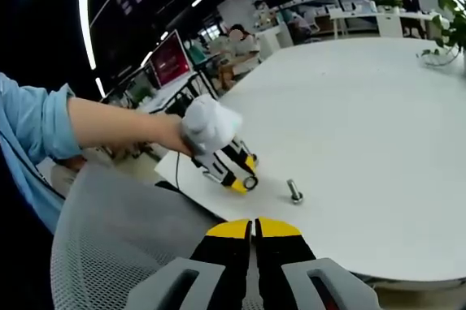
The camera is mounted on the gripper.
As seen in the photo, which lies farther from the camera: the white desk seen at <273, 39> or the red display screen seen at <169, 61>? Probably the white desk.
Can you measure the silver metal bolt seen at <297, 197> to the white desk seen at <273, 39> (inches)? About 148.9 inches.
